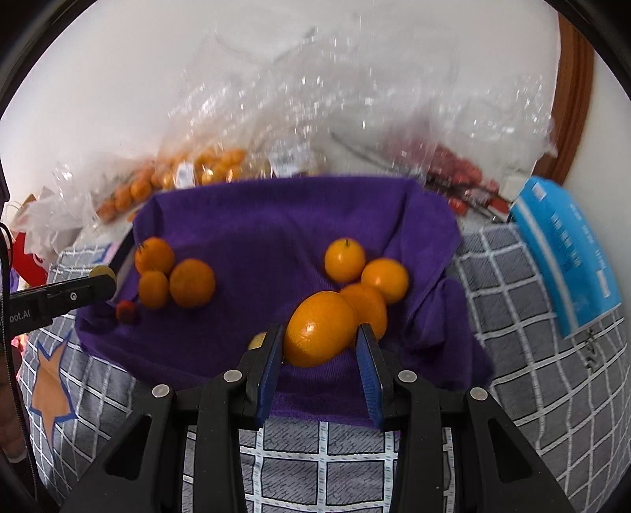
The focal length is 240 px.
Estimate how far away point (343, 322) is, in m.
0.108
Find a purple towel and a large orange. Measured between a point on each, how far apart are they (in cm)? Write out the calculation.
Purple towel: pixel (264, 236), depth ≈ 23.2 cm
Large orange: pixel (366, 302), depth ≈ 13.9 cm
Gap across the image ≈ 9.6 cm
Depth gap = 23.2 - 13.9 = 9.3 cm
Total distance = √(gap across the image² + depth gap²) = √(9.6² + 9.3²) = 13.4 cm
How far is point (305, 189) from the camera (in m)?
0.236
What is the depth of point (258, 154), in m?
0.259
